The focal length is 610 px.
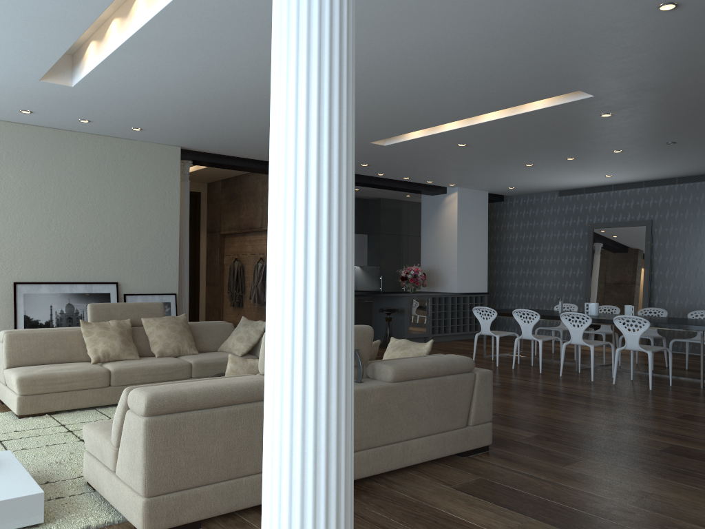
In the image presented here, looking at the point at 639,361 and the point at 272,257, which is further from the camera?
the point at 639,361

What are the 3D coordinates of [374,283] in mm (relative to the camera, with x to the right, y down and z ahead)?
(490, 427, 13782)

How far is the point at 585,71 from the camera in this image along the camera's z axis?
5142 mm

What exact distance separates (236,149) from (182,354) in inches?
129

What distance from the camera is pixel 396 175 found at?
34.7 ft

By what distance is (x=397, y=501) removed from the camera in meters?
3.43

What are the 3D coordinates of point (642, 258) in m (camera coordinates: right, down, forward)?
(5.13, -0.10, 10.81)

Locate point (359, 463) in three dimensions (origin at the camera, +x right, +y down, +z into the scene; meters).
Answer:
(0.04, 1.19, 3.64)

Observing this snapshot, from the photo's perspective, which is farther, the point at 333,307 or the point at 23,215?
the point at 23,215

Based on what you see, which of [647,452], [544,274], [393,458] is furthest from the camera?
[544,274]

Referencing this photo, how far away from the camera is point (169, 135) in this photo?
769 centimetres

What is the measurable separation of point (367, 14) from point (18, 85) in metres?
3.60

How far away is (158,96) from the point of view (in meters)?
5.98

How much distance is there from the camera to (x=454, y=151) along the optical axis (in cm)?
852

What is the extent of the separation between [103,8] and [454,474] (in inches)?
149

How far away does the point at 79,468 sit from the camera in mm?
3896

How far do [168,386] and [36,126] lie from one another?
5519mm

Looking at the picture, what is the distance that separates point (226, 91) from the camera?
5.82 meters

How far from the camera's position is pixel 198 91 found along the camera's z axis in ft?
19.1

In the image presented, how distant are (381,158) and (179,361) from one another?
4.44 m

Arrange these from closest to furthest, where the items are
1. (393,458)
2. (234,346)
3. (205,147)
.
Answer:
(393,458) < (234,346) < (205,147)

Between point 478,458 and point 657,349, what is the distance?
3896 mm
